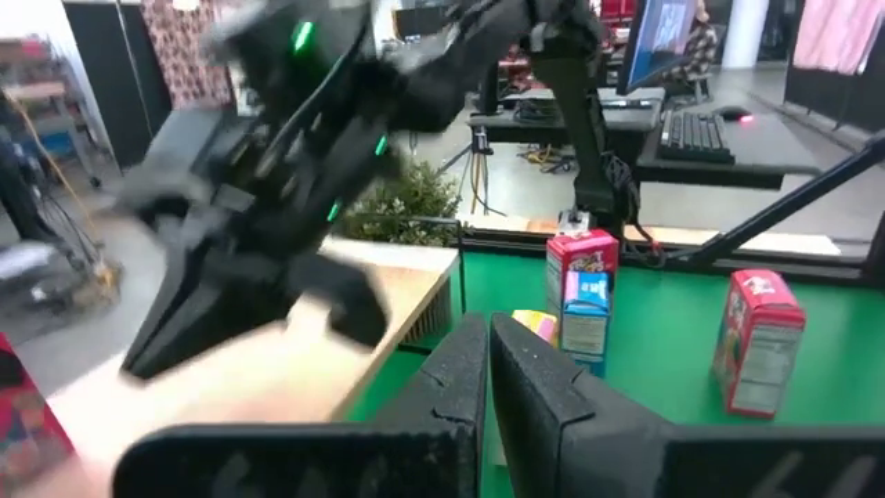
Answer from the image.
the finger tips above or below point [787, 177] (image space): below
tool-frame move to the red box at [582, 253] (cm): right: 14.5 / down: 12.1 / forward: 38.9
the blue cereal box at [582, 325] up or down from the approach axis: down
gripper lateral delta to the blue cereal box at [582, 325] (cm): right: 11.3
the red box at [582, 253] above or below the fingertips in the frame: above
